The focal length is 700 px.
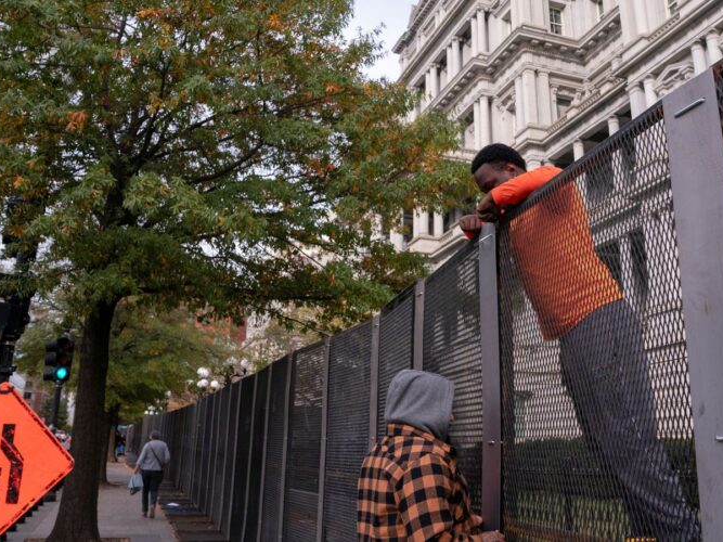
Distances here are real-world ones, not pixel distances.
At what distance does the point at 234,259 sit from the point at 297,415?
13.5ft

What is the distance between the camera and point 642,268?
7.92 feet

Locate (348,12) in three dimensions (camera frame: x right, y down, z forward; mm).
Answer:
(-224, -4432, 11991)

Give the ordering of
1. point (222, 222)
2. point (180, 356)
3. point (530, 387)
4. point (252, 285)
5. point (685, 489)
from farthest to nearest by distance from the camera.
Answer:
point (180, 356) > point (252, 285) > point (222, 222) > point (530, 387) > point (685, 489)

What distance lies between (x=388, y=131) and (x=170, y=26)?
12.4 feet

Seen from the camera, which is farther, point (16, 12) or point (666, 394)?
point (16, 12)

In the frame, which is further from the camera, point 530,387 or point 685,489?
point 530,387

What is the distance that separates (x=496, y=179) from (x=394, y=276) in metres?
8.78

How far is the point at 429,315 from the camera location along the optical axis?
433 cm

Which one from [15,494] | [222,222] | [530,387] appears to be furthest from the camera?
[222,222]

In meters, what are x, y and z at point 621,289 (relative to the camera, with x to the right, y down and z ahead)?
(0.94, 0.07, 2.54)

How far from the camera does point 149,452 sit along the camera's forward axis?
54.7 feet

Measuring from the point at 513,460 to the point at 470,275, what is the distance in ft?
3.48

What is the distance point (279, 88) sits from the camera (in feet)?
34.0

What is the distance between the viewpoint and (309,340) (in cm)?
4189

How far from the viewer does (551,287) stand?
9.71 feet

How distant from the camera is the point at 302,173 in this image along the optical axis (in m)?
11.3

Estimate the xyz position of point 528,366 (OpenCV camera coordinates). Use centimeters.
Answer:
(74, 43, 313)

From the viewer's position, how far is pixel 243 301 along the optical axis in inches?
465

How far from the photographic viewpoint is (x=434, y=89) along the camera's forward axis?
47255 mm

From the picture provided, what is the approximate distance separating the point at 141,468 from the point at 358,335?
12467mm

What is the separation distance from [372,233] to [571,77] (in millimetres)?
29169

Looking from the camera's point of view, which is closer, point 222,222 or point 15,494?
point 15,494
